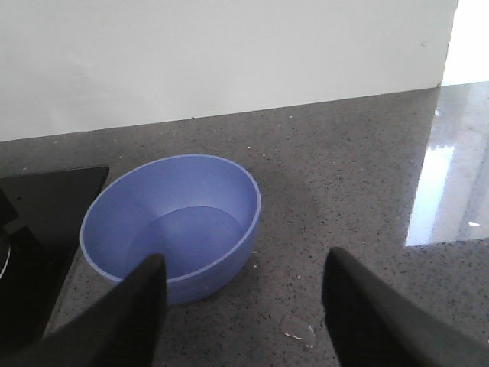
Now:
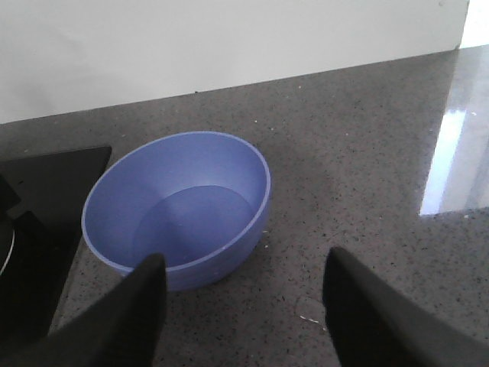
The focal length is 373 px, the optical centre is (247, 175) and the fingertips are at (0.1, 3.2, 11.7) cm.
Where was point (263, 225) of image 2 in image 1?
[252, 245]
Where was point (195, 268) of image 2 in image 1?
[187, 282]
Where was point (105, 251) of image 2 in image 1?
[100, 264]
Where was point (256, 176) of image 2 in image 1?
[247, 198]
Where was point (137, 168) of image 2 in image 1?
[135, 187]
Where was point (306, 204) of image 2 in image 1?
[294, 227]
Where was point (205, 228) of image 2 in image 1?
[197, 246]
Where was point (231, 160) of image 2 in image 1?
[224, 183]
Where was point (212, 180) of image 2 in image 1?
[205, 201]
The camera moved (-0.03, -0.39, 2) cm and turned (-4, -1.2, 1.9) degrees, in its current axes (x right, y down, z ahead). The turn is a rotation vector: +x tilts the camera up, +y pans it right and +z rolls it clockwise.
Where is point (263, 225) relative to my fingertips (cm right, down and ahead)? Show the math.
Match in image 1: (252, 245)
Lens distortion: small
Corrected for the turn = (252, 245) rotated by (4, 1.2, -1.9) degrees = (262, 218)
Disparity in y = 218 − 225 = -7 px, too small to triangulate
Depth by eye ≈ 28.7 cm
Right of the camera = (x − centre x) × depth / focal length = (263 − 247) × 28.7 / 373 = 1.2 cm
Down from the camera = (y − centre y) × depth / focal length = (225 − 175) × 28.7 / 373 = 3.8 cm
From the fingertips = (right, down, depth) − fingertips = (1.2, 3.8, 28.7) − (0.1, 3.2, 11.7) = (1.1, 0.6, 17.0) cm
Is that point where the fingertips would close? no
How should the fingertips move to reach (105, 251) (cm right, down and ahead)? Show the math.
Match in image 1: (100, 264)
Lens distortion: small
Corrected for the turn = (100, 264) rotated by (4, 1.2, -1.9) degrees = (114, 241)
Disparity in y = 241 − 251 = -10 px
Pixels from centre = 241 − 175 = 66 px
Depth = (focal length × move down − pixels from centre × move ahead) / disparity = (373 × (-0.39) − 66 × 2) / (-10) = (-145.47 − 132) / (-10) = -277.47 / (-10) = 27.7 cm
Right of the camera = (x − centre x) × depth / focal length = (105 − 247) × 27.7 / 373 = -10.5 cm
Down from the camera = (y − centre y) × depth / focal length = (251 − 175) × 27.7 / 373 = 5.6 cm
From the fingertips = (right, down, depth) − fingertips = (-10.5, 5.6, 27.7) − (0.1, 3.2, 11.7) = (-10.6, 2.4, 16.0) cm
Is that point where the fingertips would close? no
